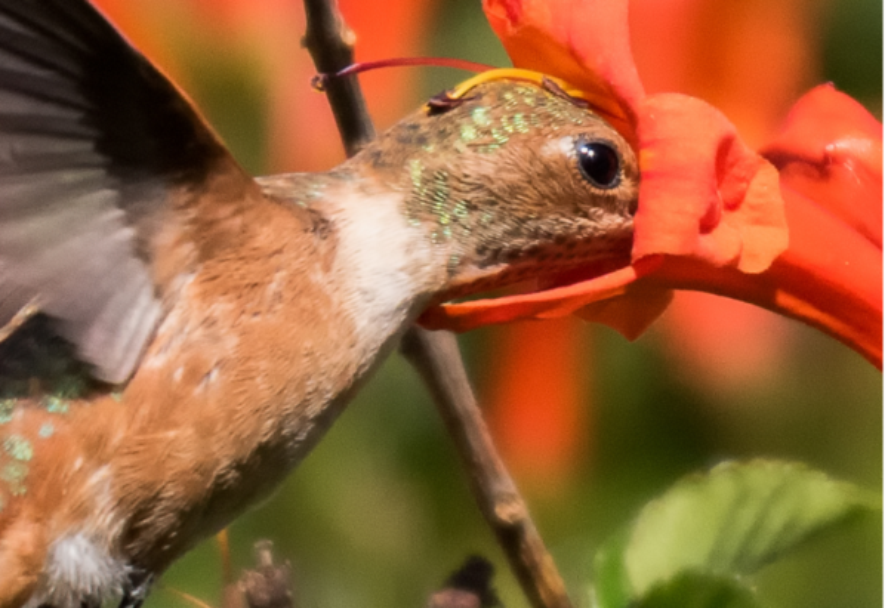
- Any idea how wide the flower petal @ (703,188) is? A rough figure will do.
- around 1 centimeter
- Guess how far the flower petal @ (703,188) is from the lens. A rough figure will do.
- around 7 centimeters
